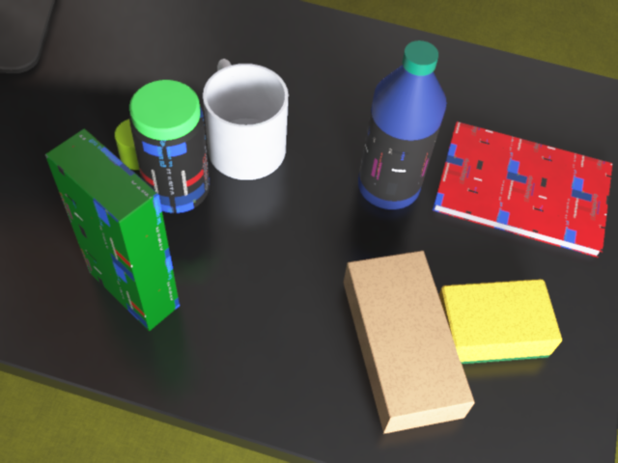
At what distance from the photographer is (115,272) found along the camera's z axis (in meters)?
0.682

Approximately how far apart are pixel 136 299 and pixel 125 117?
27.0 centimetres

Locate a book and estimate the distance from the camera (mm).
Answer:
(525,189), 835 mm

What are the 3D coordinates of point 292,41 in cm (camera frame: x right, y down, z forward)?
(-2.1, -23.4, 95.0)

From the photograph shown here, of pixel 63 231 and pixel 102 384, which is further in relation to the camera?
pixel 63 231

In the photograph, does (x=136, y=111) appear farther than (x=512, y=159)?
No

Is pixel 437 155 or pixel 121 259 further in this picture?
pixel 437 155

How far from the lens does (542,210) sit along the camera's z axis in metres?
0.821

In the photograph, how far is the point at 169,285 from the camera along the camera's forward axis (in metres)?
0.704

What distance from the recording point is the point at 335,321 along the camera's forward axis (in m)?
0.750

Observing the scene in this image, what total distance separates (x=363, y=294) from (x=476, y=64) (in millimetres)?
382

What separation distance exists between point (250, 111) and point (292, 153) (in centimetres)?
6.8

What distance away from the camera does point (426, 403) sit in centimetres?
66.7

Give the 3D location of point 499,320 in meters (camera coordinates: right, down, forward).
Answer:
(0.178, 0.083, 0.718)

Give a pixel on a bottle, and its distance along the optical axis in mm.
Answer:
(402, 129), 715 mm

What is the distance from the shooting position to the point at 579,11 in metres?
2.057

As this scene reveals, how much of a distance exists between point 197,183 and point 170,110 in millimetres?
96

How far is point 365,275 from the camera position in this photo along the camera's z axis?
28.81 inches

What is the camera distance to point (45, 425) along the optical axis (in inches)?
54.48
